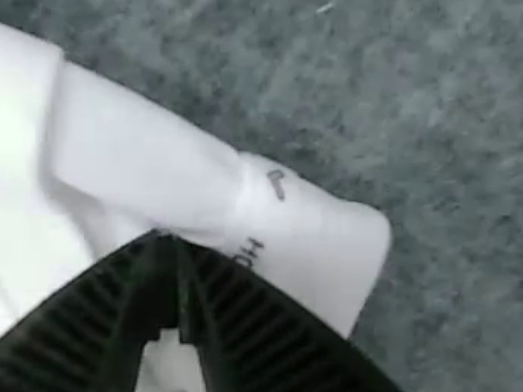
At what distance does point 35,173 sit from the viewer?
0.11 m

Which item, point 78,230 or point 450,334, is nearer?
point 78,230

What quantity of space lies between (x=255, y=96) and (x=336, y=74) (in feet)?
0.05

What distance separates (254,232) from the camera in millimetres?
121

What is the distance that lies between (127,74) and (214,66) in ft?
0.05

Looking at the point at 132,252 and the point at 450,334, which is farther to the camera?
the point at 450,334

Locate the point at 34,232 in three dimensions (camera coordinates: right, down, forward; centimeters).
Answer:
(-3.8, 0.6, 11.6)

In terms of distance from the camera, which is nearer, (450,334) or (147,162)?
(147,162)

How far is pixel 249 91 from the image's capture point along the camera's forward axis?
0.12m

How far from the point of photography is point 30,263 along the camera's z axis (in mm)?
118

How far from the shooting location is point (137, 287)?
113mm

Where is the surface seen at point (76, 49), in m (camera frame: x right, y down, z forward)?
(-0.031, -0.024, 0.112)

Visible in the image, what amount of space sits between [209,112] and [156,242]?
2.5 centimetres

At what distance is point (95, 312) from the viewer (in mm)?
106

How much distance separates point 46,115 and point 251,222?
39 mm

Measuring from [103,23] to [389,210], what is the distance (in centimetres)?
6.2

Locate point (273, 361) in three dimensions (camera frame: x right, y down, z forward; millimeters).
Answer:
(2, 23, 99)

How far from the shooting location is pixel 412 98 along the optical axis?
124 mm

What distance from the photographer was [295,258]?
4.87 inches

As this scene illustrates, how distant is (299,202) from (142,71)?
3.5cm

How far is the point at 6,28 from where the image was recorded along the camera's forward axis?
0.11 meters
